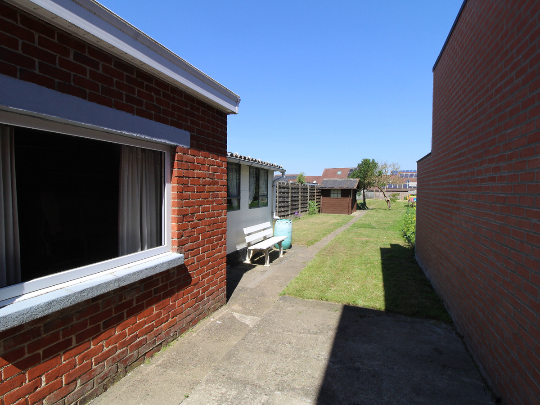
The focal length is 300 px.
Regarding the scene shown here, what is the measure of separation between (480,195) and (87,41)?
392 cm

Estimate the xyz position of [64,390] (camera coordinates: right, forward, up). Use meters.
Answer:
(-1.58, 2.32, -1.45)

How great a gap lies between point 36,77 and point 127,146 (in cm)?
120

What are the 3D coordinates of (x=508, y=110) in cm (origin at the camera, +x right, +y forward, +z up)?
(199, 256, 77)

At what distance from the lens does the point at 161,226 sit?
3.56 m

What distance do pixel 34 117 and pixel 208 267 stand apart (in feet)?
8.68

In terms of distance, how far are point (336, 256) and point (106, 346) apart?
21.6 ft

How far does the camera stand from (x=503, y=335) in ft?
8.22

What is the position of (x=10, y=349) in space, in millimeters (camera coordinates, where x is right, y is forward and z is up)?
(-1699, 1963, -963)

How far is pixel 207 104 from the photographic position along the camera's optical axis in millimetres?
4091

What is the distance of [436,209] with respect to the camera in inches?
213

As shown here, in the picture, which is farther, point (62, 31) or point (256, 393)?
point (256, 393)

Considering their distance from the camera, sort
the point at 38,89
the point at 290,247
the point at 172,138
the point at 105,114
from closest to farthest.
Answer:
the point at 38,89 < the point at 105,114 < the point at 172,138 < the point at 290,247

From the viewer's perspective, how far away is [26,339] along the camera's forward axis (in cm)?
205

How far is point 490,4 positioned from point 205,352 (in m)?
4.70

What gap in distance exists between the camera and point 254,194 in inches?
343

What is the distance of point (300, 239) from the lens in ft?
37.4

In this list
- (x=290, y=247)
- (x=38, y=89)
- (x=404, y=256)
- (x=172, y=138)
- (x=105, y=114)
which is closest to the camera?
(x=38, y=89)

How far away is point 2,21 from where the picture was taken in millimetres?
1905

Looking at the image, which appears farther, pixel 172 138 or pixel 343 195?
pixel 343 195

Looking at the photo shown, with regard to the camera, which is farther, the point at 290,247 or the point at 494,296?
the point at 290,247

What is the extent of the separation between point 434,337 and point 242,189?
5.36 metres

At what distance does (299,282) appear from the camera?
5.93 metres
